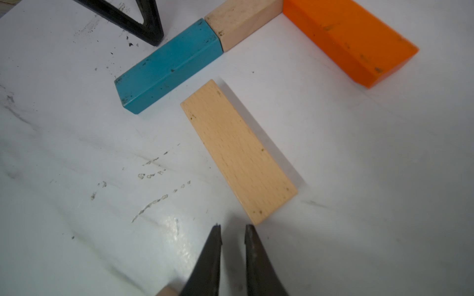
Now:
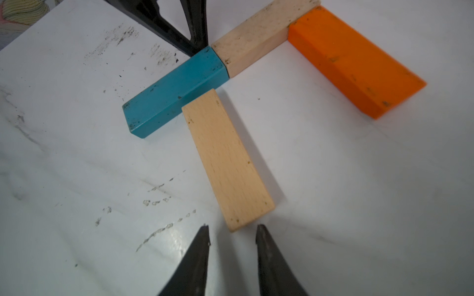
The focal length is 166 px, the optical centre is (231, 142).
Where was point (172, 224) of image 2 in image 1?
[167, 195]
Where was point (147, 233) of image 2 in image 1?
[142, 204]
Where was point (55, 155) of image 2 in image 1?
[47, 133]
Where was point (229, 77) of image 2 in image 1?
[223, 51]
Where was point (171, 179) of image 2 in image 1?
[165, 153]
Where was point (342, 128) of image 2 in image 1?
[335, 98]
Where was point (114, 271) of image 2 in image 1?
[110, 241]
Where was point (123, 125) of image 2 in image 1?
[115, 99]
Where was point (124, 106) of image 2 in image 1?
[115, 81]
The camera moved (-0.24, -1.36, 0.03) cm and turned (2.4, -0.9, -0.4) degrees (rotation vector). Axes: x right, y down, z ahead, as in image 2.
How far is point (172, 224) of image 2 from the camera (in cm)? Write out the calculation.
Match in image 1: (167, 195)
Lens distortion: small, but non-square pixels can throw off triangulation
Depth by eye ≈ 11.3 cm
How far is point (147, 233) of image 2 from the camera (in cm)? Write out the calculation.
Match in image 1: (142, 204)
Lens distortion: small, but non-square pixels can throw off triangulation
Depth by eye ≈ 11.4 cm
